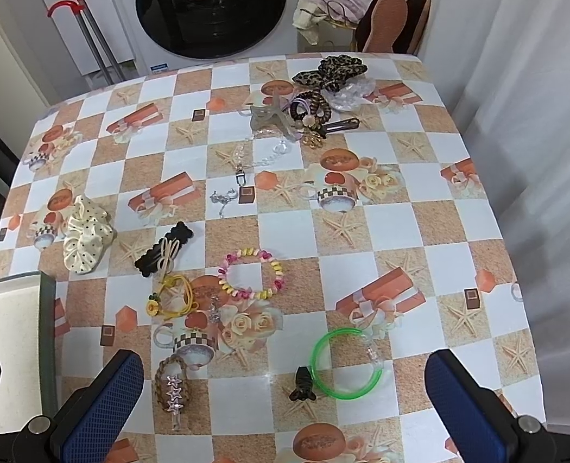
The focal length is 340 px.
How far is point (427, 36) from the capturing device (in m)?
0.714

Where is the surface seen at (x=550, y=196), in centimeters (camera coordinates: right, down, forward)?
(47.2, -7.4, 45.5)

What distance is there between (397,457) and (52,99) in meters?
1.237

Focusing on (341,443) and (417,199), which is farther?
(417,199)

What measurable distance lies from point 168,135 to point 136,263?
0.704 ft

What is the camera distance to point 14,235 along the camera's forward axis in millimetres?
415

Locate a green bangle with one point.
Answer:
[346,364]

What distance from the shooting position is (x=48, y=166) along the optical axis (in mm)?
474

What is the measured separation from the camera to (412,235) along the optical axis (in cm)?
39.5

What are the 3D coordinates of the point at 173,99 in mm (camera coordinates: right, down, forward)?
(-187, -228, 517)

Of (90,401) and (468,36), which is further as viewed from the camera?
(468,36)

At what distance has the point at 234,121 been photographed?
0.488m

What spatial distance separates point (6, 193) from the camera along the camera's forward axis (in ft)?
3.102

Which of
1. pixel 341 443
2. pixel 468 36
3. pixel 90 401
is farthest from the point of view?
pixel 468 36

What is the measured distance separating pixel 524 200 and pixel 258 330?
551 mm

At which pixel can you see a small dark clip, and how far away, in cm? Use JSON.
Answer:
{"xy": [303, 385], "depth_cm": 30.2}

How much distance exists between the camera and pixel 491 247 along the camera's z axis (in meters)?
0.383

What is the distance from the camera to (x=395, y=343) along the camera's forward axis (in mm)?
335

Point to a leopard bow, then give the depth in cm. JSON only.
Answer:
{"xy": [333, 73], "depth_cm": 48.6}

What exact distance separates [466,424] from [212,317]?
0.315 meters
